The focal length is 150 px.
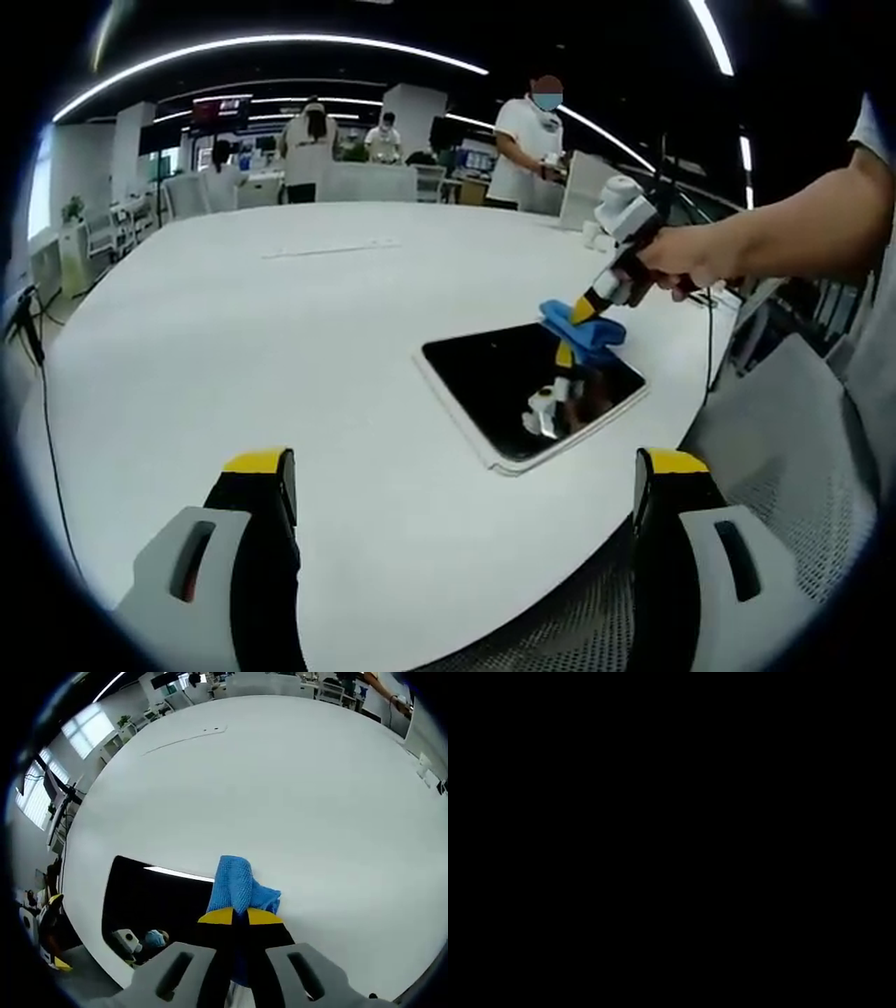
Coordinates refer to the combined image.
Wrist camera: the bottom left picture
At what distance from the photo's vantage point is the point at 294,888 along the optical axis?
12.4 cm

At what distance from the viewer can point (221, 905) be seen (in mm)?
106

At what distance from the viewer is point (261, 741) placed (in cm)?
21.9

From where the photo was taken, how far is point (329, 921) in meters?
0.10

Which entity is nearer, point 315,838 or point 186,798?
point 315,838

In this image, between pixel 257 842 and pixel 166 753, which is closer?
pixel 257 842

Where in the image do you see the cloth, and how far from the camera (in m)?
[236, 889], 0.105 m

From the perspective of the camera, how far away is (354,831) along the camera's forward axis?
0.13 metres

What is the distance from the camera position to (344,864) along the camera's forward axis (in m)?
0.12

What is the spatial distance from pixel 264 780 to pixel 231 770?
0.176ft

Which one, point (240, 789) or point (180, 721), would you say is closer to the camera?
point (240, 789)

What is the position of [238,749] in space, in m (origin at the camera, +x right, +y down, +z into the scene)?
(0.013, -0.159, 0.217)

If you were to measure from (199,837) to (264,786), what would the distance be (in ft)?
0.34

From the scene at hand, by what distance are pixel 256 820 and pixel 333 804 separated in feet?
0.34

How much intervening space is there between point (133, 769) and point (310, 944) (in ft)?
1.53

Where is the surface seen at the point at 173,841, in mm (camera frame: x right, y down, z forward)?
(-70, -1, 168)

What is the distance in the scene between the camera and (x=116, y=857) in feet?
0.59

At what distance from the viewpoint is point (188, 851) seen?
0.16 metres
